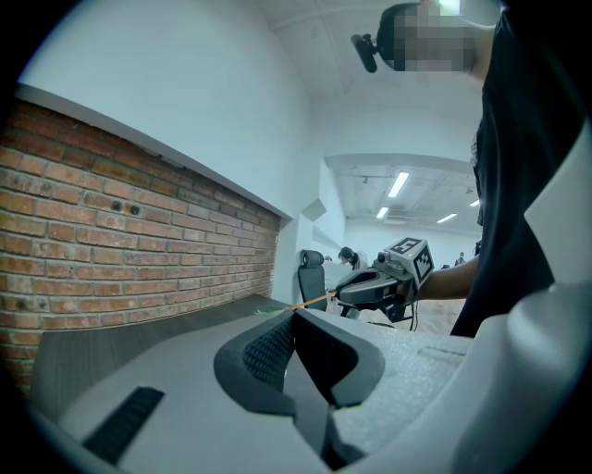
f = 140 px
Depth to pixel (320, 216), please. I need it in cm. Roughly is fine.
roughly 154 cm
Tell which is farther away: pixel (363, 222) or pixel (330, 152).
pixel (363, 222)
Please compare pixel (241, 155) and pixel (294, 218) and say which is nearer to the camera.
pixel (241, 155)
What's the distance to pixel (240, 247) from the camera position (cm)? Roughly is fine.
roughly 85 cm
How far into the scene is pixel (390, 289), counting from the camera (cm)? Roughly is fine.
roughly 21 cm
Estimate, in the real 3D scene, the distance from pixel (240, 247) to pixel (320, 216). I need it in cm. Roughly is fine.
roughly 99 cm
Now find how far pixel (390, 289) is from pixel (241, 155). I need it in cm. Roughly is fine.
roughly 78 cm
